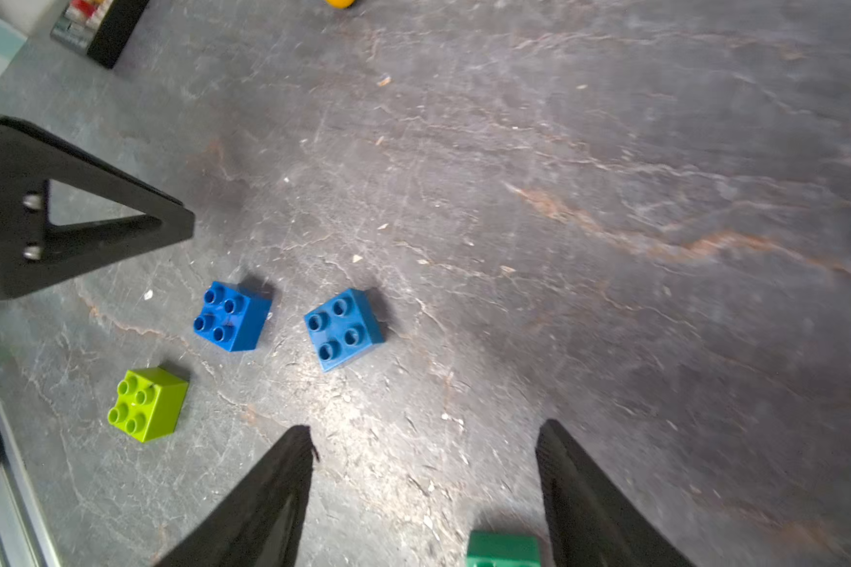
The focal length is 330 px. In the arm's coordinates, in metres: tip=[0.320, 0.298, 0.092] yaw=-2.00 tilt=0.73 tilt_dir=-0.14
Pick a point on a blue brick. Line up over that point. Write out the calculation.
Blue brick: at (341, 324)
Where the gripper would land: (459, 406)
Offset right in the picture ≈ -0.061 m
Offset up in the picture ≈ 0.039 m
Picture right, in the arm's axes = (cos(yaw), sin(yaw)) = (cos(-2.00), sin(-2.00)) = (-0.416, -0.909)
Picture up, in the arm's axes = (-sin(yaw), cos(yaw)) = (0.909, -0.416)
Move = offset right · picture right + offset up · picture up = -0.061 · (-0.416, -0.909) + 0.039 · (0.909, -0.416) = (0.061, 0.039) m
Goal = tip + move = (0.320, 0.298) + (0.061, 0.039) = (0.381, 0.337) m
Length of the move = √(0.061² + 0.039²) = 0.072 m
Lined up already (within 0.02 m)? 0.072 ≥ 0.02, so no
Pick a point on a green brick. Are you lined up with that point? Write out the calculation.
Green brick: at (152, 391)
Where the gripper would land: (459, 406)
Offset right in the picture ≈ -0.187 m
Offset up in the picture ≈ 0.001 m
Picture right, in the arm's axes = (cos(yaw), sin(yaw)) = (cos(-2.00), sin(-2.00)) = (-0.416, -0.909)
Picture up, in the arm's axes = (-sin(yaw), cos(yaw)) = (0.909, -0.416)
Move = offset right · picture right + offset up · picture up = -0.187 · (-0.416, -0.909) + 0.001 · (0.909, -0.416) = (0.079, 0.170) m
Goal = tip + move = (0.320, 0.298) + (0.079, 0.170) = (0.399, 0.468) m
Length of the move = √(0.079² + 0.170²) = 0.187 m
Lined up (within 0.02 m)? 0.187 ≥ 0.02, so no
